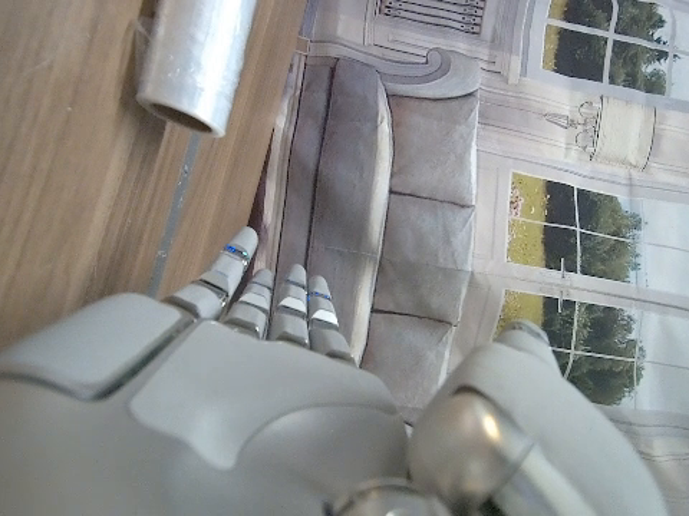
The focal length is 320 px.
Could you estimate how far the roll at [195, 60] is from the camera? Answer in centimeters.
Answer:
16.7 centimeters
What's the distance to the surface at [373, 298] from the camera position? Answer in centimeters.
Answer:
54.2 centimeters
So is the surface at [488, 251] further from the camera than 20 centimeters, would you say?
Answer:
yes
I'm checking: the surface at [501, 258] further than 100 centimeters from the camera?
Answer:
no
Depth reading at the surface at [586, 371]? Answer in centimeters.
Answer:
52.0 centimeters
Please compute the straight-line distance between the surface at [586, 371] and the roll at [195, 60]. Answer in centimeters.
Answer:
65.3 centimeters
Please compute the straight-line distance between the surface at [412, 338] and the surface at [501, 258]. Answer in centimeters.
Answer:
19.2 centimeters
